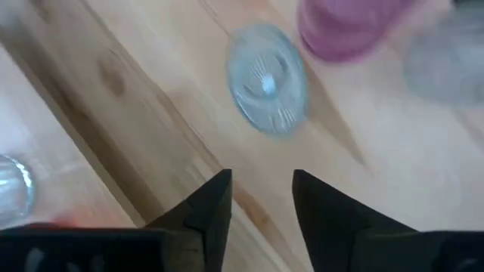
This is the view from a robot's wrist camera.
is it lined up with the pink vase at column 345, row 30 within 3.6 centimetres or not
No.
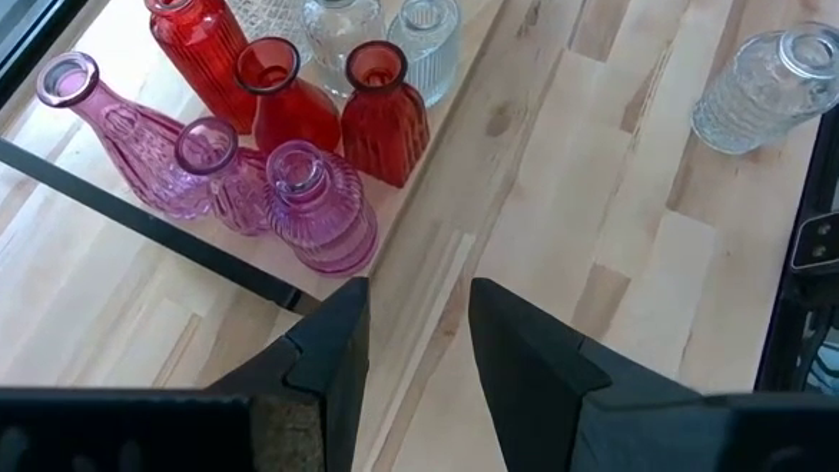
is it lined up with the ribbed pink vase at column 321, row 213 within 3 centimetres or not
No.
